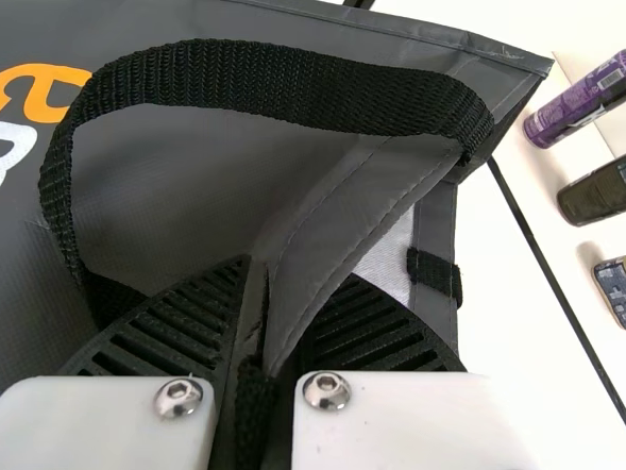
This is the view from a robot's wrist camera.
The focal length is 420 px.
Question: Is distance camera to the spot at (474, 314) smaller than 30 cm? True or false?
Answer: False.

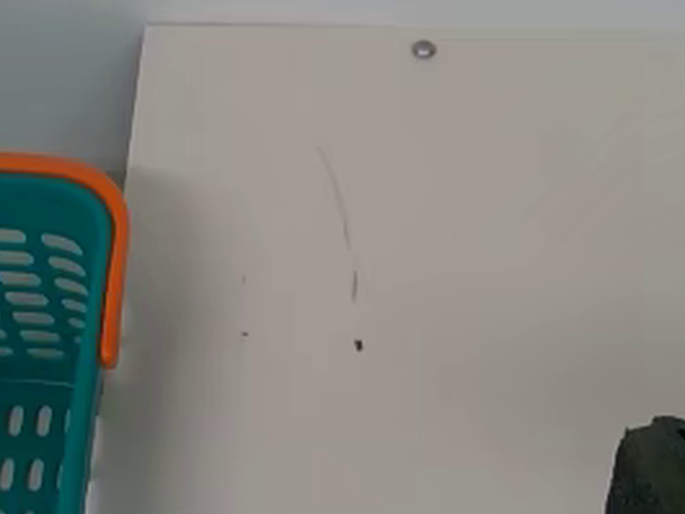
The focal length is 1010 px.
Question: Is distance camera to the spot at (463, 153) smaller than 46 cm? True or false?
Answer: False.

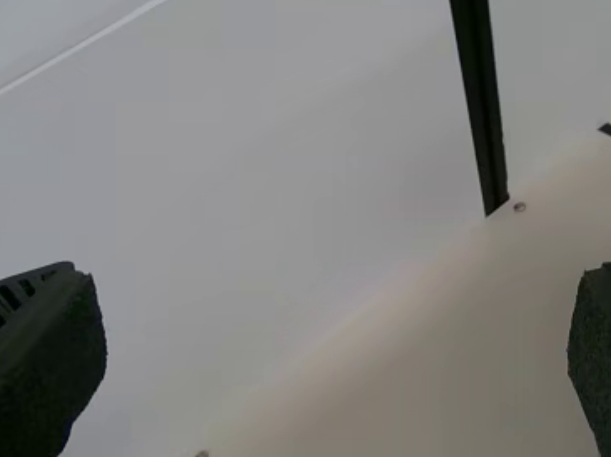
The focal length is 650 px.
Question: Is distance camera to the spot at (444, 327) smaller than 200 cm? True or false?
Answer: True.

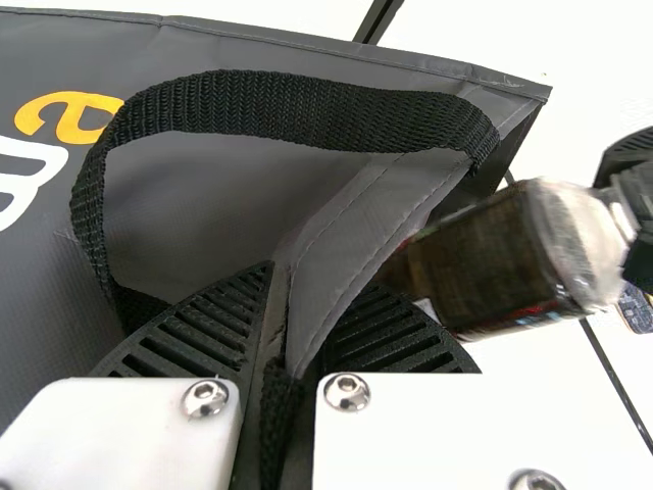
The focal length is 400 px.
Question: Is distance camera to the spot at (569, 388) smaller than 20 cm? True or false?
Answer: False.

